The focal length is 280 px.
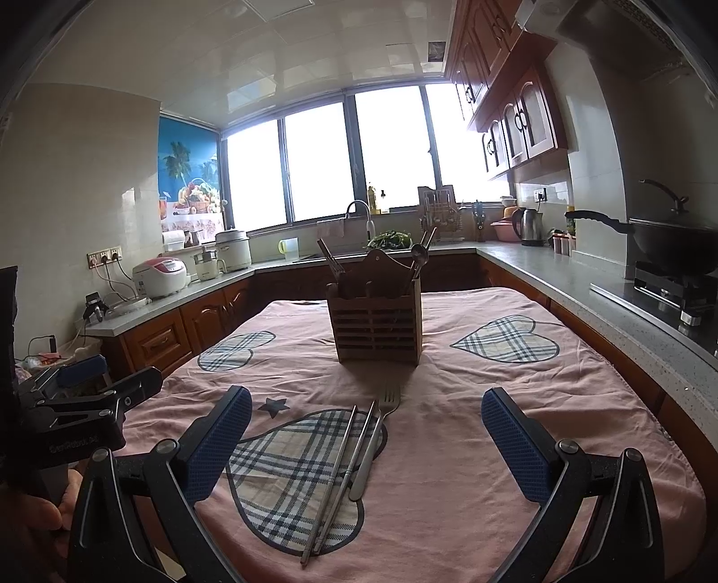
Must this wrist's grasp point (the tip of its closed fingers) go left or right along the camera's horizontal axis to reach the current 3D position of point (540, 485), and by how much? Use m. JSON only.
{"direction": "right", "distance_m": 0.051}

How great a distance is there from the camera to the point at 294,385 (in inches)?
16.27

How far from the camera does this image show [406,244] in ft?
5.81

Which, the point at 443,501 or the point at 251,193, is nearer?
the point at 443,501

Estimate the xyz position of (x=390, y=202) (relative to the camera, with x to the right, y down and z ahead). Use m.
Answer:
(0.214, -0.885, 2.191)

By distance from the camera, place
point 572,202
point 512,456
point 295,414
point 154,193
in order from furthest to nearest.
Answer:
point 154,193 → point 572,202 → point 295,414 → point 512,456

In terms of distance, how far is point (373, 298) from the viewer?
0.43m

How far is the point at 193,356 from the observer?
118.7cm

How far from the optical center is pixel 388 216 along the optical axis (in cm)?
204.5

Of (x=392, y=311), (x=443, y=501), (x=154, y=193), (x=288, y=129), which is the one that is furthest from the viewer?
(x=288, y=129)

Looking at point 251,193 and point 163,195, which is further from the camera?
point 251,193

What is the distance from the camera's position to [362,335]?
457 mm

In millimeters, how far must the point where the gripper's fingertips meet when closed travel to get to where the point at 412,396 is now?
251

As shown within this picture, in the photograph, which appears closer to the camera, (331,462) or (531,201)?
(331,462)

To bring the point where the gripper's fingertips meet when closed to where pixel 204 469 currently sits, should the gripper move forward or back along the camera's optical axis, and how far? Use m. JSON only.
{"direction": "back", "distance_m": 0.063}

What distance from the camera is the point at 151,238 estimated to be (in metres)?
1.40

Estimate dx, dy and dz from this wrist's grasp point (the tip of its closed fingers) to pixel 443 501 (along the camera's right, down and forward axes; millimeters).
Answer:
(67, 133, 63)

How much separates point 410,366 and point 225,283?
1.38m

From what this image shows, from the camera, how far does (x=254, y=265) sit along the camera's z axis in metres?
2.06

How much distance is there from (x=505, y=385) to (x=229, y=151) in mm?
3055

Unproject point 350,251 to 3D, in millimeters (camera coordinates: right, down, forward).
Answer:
(-107, -422, 2042)

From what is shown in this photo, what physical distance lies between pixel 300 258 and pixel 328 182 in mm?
787

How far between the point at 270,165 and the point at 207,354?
231.6 centimetres

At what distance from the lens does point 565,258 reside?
3.086 feet

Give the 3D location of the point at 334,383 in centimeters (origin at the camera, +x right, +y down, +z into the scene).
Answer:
(-4.8, 11.7, 41.8)

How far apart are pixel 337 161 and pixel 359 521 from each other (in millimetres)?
2502

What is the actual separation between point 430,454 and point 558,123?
1.22 m
